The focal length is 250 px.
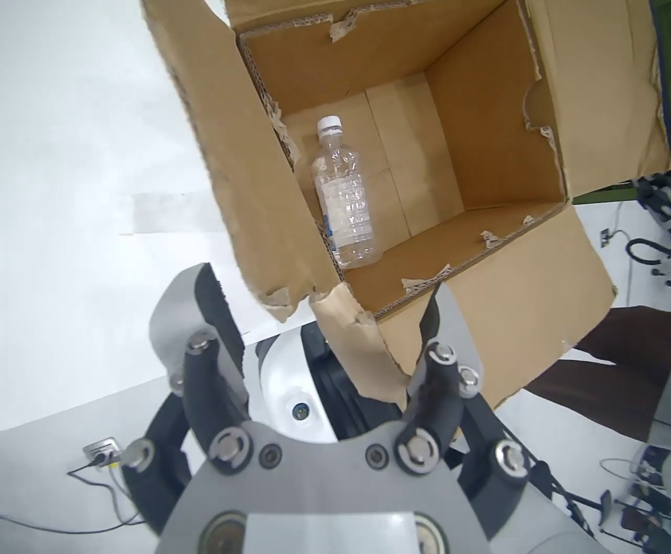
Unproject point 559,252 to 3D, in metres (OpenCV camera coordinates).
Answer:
(0.253, -0.029, 0.258)

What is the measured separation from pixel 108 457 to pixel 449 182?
1356 mm

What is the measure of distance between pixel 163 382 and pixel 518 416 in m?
1.925

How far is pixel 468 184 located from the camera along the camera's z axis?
0.385 metres

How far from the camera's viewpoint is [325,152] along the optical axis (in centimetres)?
30.0

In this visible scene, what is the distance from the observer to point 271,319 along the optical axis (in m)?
0.353

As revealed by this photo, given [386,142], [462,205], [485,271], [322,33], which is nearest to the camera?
[322,33]

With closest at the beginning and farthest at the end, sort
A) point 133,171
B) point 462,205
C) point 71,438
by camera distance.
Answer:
point 133,171, point 462,205, point 71,438

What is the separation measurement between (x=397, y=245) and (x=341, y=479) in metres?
0.364

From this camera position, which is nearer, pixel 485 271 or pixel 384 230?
pixel 485 271

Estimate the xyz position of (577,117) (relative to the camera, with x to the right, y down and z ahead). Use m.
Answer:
(0.266, -0.172, 0.238)

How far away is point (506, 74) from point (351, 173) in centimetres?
20.7

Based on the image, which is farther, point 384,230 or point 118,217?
point 384,230

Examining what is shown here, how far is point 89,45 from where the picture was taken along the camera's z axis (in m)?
0.241

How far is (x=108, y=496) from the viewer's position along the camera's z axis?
85.5cm

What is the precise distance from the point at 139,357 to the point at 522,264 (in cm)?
45.5

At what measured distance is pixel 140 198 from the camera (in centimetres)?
28.3

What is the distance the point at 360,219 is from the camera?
311mm

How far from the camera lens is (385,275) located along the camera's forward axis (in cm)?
29.9

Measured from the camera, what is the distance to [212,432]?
2.55 inches

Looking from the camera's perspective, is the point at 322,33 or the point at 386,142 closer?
the point at 322,33

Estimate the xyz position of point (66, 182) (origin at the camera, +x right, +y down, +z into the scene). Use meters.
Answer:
(-0.290, -0.108, 0.257)

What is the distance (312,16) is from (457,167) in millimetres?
309
